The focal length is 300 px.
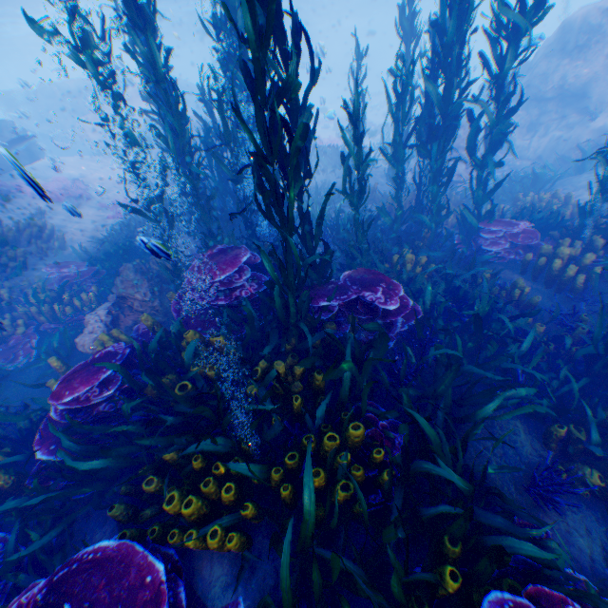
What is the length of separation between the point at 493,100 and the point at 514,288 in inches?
146

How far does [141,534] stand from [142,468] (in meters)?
0.88

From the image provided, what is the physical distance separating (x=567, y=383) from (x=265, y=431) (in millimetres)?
4265

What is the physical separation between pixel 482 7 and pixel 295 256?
89.5 meters

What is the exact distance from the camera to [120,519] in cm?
296

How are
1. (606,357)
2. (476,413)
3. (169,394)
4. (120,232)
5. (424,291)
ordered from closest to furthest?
1. (476,413)
2. (169,394)
3. (606,357)
4. (424,291)
5. (120,232)

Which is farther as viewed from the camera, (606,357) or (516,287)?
(516,287)

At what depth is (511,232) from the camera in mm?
6863

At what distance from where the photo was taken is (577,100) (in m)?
13.0

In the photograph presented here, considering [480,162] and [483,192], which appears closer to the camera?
[480,162]

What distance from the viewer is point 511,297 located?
19.0 feet

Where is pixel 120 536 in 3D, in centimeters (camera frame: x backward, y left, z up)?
(-268, 162, -205)

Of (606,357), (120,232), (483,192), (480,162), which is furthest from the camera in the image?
(120,232)

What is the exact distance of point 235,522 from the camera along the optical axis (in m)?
2.58

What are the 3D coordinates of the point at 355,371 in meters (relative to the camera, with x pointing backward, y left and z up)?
(-3.37, -0.57, -0.75)

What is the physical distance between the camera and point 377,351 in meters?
3.73

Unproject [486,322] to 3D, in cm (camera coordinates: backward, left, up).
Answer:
(-526, -317, -32)

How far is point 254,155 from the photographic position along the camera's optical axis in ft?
8.88

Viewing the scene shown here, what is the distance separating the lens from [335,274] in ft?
22.4

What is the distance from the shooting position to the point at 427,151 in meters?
6.19

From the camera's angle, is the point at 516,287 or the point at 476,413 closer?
the point at 476,413

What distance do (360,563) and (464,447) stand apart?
1469 millimetres

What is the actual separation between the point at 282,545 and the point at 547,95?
19138mm
